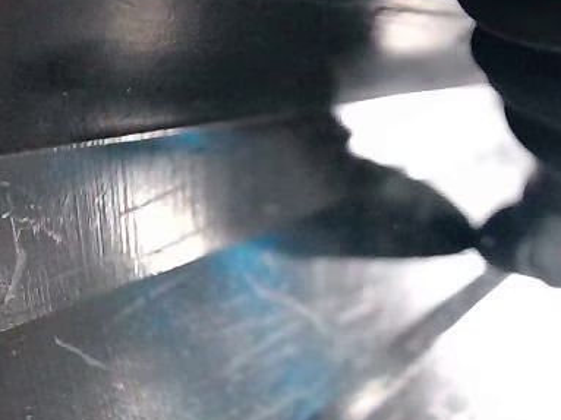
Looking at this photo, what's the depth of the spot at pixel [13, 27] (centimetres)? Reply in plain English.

The spot at pixel [13, 27] is at a depth of 6.7 centimetres.

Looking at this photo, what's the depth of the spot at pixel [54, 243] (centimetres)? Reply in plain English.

The spot at pixel [54, 243] is at a depth of 8.0 centimetres.

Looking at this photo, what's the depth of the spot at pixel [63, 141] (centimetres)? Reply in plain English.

The spot at pixel [63, 141] is at a depth of 8.3 centimetres.

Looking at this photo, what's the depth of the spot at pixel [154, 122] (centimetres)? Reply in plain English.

The spot at pixel [154, 122] is at a depth of 9.0 centimetres.

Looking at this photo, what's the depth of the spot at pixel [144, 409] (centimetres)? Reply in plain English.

The spot at pixel [144, 409] is at a depth of 8.2 centimetres.

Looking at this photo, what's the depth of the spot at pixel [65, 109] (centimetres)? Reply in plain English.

The spot at pixel [65, 109] is at a depth of 7.9 centimetres.

